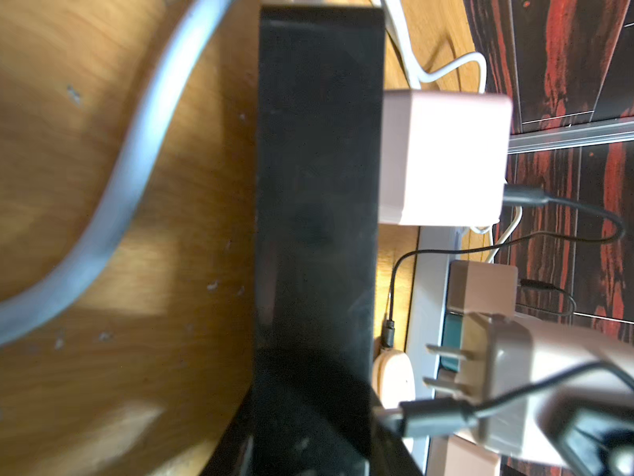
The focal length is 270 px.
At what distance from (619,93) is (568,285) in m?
0.338

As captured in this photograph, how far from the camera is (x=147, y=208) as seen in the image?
0.236 feet

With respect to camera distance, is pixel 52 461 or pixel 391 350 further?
pixel 391 350

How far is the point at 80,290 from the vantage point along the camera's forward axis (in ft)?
0.194

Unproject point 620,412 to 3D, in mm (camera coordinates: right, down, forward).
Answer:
(91, 49, 84)

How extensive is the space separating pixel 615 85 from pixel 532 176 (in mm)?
214

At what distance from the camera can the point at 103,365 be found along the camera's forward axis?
0.066 m

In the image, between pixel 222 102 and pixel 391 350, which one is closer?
pixel 222 102

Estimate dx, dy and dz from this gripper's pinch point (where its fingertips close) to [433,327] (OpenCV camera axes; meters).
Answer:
(0.101, 0.019, 0.134)

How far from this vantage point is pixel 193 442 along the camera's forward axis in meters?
0.087

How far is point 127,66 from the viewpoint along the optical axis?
6.7cm

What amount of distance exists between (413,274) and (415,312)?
31 millimetres

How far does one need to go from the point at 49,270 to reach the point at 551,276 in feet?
2.576

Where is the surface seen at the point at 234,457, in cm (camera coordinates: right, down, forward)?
(-1.9, 4.8, 6.1)

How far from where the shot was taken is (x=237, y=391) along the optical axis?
0.099 meters

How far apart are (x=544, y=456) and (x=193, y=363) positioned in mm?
119

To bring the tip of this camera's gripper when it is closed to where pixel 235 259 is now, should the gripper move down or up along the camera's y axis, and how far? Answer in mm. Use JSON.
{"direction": "up", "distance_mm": 44}

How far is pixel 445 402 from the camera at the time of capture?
8.1 centimetres

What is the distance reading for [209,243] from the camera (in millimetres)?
87

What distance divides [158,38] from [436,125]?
81 mm

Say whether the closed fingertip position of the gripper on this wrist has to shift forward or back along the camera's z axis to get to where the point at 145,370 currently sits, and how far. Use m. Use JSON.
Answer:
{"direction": "back", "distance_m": 0.021}

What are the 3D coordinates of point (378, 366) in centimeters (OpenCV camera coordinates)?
(4.2, 8.3, 18.5)

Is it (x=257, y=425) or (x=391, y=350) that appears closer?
(x=257, y=425)

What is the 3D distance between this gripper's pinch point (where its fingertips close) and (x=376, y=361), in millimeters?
107

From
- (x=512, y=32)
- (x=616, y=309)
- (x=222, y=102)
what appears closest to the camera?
(x=222, y=102)

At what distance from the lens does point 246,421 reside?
7.1 centimetres

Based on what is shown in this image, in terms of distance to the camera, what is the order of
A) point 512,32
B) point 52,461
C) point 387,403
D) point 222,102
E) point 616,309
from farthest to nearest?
1. point 616,309
2. point 512,32
3. point 387,403
4. point 222,102
5. point 52,461
